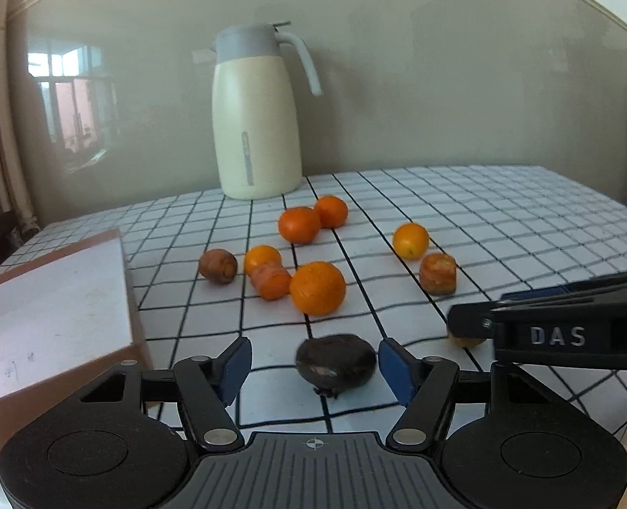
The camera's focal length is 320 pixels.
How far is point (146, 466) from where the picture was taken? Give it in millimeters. 45 mm
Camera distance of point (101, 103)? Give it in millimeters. 476 mm
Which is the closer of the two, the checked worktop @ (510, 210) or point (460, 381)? point (460, 381)
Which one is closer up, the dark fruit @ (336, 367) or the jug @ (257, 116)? the dark fruit
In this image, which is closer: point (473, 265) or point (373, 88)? point (473, 265)
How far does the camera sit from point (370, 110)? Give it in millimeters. 562 mm
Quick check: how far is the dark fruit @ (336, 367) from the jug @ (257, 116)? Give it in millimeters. 376 mm
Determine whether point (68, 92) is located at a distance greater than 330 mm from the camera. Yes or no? yes
